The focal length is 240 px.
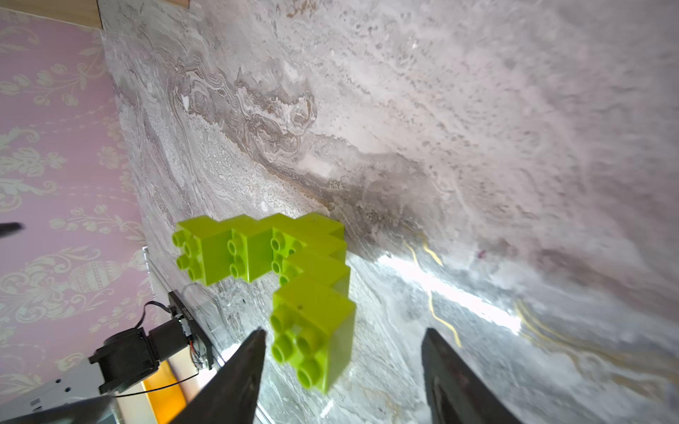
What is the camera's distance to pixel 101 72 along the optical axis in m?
0.519

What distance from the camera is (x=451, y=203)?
12.2 cm

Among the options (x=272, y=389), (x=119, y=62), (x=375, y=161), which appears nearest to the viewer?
(x=375, y=161)

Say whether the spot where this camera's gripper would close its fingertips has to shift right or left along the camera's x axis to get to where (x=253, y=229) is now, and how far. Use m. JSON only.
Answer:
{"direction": "left", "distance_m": 0.056}

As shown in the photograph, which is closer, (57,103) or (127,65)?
(127,65)

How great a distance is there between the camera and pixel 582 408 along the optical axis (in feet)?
0.346

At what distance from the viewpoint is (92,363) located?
38.5 cm

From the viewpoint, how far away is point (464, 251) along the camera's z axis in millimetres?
123

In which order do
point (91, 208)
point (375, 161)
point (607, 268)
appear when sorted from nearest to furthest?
point (607, 268)
point (375, 161)
point (91, 208)

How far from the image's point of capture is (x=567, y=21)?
0.274 feet

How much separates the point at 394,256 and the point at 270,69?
160 millimetres

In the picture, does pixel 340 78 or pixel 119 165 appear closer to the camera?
pixel 340 78

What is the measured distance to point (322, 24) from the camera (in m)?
0.147

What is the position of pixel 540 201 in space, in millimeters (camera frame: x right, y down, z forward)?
(84, -2, 99)

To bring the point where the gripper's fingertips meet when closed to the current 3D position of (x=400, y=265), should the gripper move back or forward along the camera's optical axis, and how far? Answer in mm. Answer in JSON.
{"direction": "forward", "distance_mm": 54}

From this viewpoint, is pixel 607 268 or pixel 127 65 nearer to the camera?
pixel 607 268

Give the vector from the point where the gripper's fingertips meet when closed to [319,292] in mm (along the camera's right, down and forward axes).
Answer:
(-10, -14, 15)

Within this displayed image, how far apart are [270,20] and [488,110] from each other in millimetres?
162

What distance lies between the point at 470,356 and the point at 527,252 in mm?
66

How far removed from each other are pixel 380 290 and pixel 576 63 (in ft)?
0.459

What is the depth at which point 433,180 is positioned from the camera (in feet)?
0.410

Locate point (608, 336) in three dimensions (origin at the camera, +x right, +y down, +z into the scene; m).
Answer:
(0.107, 0.048, 0.095)

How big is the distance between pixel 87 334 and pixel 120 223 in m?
0.303

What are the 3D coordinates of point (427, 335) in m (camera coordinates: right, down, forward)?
(0.034, 0.047, 0.094)

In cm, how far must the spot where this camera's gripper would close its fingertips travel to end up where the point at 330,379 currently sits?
1.7

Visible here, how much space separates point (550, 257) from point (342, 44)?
0.479 feet

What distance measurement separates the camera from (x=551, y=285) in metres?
0.103
